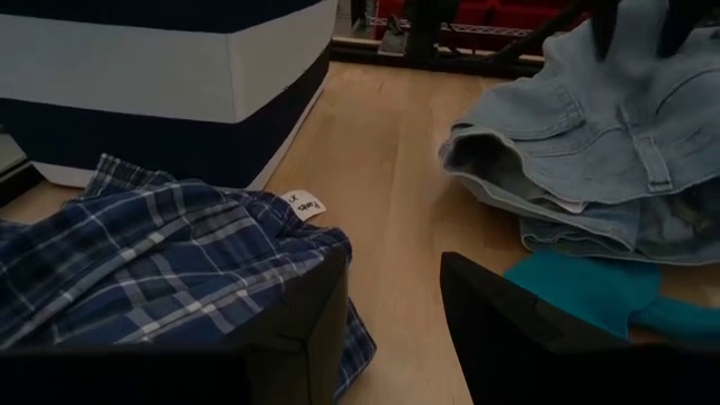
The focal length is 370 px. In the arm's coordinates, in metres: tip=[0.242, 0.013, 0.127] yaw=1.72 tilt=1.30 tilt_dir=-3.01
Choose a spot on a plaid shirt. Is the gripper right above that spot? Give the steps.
Plaid shirt: pixel (147, 259)
Where the gripper would land: below the image
Gap right in the image ≈ -0.108 m
Gap up in the image ≈ 0.046 m
Image right, in the arm's axes = (cos(yaw), sin(yaw)) = (cos(1.72), sin(1.72)) = (-0.149, 0.989)
Image up, in the arm's axes = (-sin(yaw), cos(yaw)) = (-0.989, -0.149)
Move = gap right · image right + gap up · image up = -0.108 · (-0.149, 0.989) + 0.046 · (-0.989, -0.149) = (-0.029, -0.114) m
Target = tip + move = (0.242, 0.013) + (-0.029, -0.114) = (0.213, -0.101) m
Length of the move = √((-0.029)² + (-0.114)²) = 0.118 m
Lined up (within 0.02 m)? 0.118 ≥ 0.02, so no
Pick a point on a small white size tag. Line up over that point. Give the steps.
Small white size tag: pixel (305, 203)
Where the gripper would land: below the image
Gap right in the image ≈ -0.057 m
Gap up in the image ≈ 0.200 m
Image right, in the arm's axes = (cos(yaw), sin(yaw)) = (cos(1.72), sin(1.72)) = (-0.149, 0.989)
Image up, in the arm's axes = (-sin(yaw), cos(yaw)) = (-0.989, -0.149)
Move = gap right · image right + gap up · image up = -0.057 · (-0.149, 0.989) + 0.200 · (-0.989, -0.149) = (-0.189, -0.086) m
Target = tip + move = (0.242, 0.013) + (-0.189, -0.086) = (0.053, -0.073) m
Length of the move = √((-0.189)² + (-0.086)²) = 0.208 m
Already lined up (within 0.02 m)? 0.208 ≥ 0.02, so no
